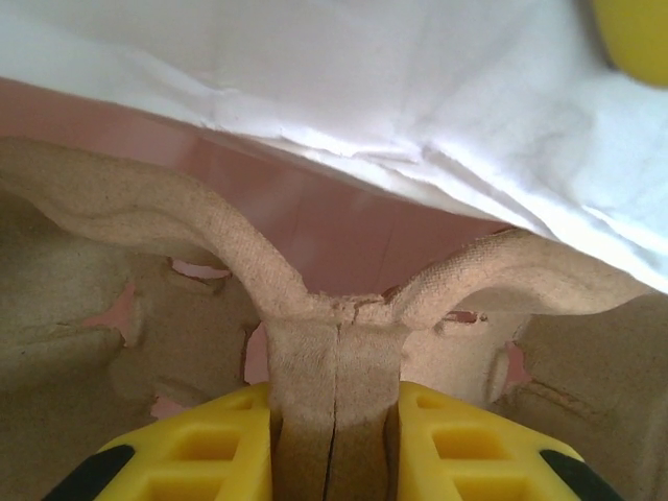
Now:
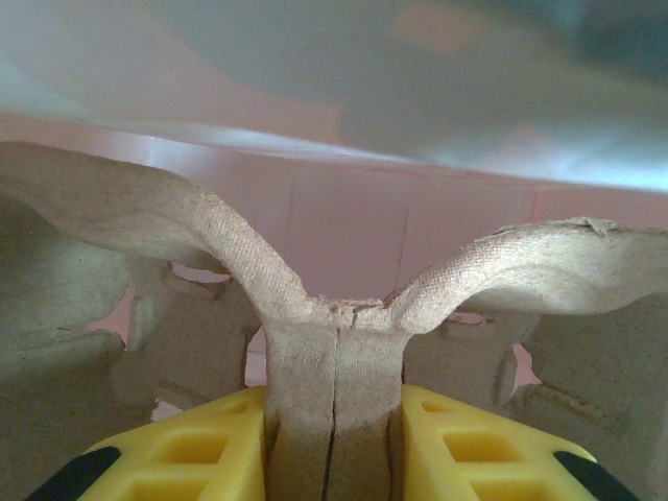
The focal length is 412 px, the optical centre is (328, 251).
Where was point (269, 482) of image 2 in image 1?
on the gripper
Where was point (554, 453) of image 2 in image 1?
on the gripper
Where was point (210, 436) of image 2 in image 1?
on the gripper
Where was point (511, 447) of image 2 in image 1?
on the gripper
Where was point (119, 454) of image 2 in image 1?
on the gripper
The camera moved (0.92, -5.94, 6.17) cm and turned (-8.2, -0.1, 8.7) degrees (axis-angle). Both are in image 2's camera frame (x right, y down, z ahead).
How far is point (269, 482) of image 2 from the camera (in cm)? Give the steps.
Same point in image 1: it moves with the camera, so can't triangulate
Depth ≈ 7.3 cm
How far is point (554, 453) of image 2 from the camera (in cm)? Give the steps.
Same point in image 1: it moves with the camera, so can't triangulate
Depth ≈ 6.2 cm
